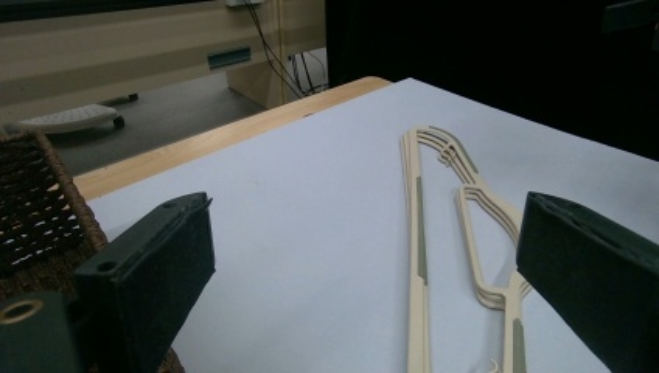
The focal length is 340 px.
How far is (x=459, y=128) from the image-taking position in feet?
1.77

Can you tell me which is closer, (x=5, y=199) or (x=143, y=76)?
(x=5, y=199)

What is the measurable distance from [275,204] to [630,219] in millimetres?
398

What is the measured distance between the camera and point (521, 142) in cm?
50.7

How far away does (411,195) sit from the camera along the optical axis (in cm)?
39.4

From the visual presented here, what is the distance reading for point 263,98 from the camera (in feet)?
6.26

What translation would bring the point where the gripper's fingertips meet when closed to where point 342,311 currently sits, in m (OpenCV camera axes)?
(0.001, 0.097, 0.167)

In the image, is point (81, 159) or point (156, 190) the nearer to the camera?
point (156, 190)

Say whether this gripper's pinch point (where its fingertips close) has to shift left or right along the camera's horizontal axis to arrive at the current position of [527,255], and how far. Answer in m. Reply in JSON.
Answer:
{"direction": "right", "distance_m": 0.043}

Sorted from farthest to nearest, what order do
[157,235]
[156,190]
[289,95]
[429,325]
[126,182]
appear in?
[289,95], [126,182], [156,190], [429,325], [157,235]

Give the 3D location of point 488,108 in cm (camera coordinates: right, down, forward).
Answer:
(28.4, -14.1, 60.1)

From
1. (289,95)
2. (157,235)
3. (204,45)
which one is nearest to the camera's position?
(157,235)

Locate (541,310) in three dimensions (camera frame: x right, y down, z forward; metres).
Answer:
(0.180, 0.105, 0.285)

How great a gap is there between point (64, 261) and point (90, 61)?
1159mm

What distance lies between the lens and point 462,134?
0.52m

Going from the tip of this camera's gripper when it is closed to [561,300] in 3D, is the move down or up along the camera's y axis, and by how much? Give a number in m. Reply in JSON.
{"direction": "down", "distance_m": 0.019}

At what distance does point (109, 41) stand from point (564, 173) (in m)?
1.40

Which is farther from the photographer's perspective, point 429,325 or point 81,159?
point 81,159

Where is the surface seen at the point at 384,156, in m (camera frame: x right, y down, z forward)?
(0.076, -0.042, 0.469)

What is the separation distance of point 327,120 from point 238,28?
1180mm

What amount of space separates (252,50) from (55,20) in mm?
741

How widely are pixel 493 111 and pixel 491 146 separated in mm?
134

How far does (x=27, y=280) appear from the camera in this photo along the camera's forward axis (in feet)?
0.95

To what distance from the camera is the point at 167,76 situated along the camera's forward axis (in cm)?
137.1

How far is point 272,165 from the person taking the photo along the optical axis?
444 mm

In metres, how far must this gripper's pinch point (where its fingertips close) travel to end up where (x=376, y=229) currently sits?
0.25

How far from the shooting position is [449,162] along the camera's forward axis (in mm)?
460
